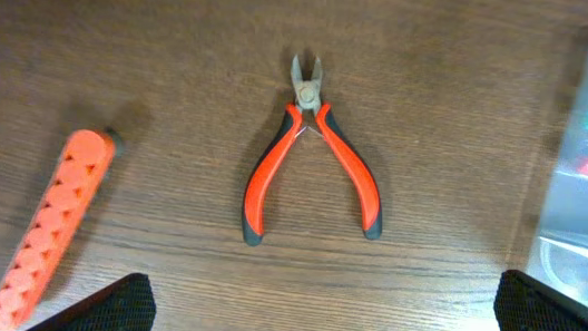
**Am I, at my fingertips, closer than 8 centimetres to the orange perforated stick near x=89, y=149?**
Nope

